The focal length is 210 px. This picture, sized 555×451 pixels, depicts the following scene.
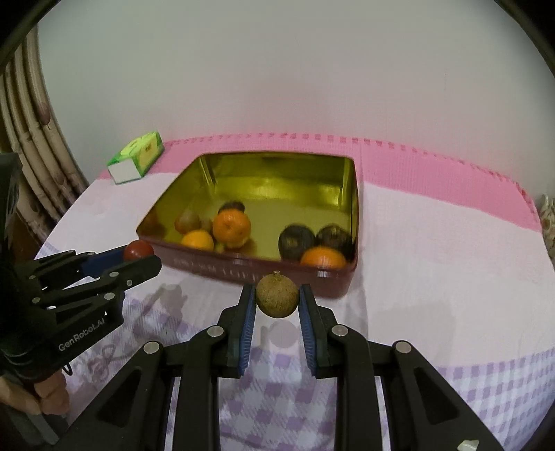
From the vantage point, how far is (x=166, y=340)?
0.173 metres

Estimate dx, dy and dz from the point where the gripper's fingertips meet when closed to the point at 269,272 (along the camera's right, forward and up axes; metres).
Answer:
(-0.007, 0.046, 0.006)

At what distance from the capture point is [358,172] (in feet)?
1.023

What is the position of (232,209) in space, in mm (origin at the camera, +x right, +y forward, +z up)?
(-47, 230, 29)

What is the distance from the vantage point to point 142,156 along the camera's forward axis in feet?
1.282

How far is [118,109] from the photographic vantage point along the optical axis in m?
0.448

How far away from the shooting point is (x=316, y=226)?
24.9cm

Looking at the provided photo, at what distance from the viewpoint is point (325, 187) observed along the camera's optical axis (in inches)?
11.53

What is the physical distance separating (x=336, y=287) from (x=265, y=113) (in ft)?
1.286

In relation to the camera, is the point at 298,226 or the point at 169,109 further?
the point at 169,109

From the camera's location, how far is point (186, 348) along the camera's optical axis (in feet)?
0.217

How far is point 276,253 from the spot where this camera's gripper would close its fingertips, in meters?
0.102

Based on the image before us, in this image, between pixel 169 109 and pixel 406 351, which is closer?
pixel 406 351

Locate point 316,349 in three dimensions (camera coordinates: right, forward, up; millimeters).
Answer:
(15, 70, -42)

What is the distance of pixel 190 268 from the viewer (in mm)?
214

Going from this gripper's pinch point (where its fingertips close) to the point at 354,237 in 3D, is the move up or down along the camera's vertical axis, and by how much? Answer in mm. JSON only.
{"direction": "up", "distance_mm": 35}

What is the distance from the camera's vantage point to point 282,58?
30.3 cm

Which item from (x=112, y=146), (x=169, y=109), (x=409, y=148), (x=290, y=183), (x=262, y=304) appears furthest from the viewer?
(x=112, y=146)

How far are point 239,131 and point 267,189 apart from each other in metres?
0.238

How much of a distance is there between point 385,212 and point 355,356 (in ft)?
0.761

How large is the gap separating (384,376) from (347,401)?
0.030m

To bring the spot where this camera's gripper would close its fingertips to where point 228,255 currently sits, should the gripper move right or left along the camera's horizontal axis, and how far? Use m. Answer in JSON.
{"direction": "left", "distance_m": 0.040}

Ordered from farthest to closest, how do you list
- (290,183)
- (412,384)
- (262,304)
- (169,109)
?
1. (169,109)
2. (290,183)
3. (262,304)
4. (412,384)

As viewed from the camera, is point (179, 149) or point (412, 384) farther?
point (179, 149)

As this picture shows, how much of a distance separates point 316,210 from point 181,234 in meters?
0.176

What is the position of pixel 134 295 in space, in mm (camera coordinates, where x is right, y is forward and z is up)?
(-171, 209, -73)

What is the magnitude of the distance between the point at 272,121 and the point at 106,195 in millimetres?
426
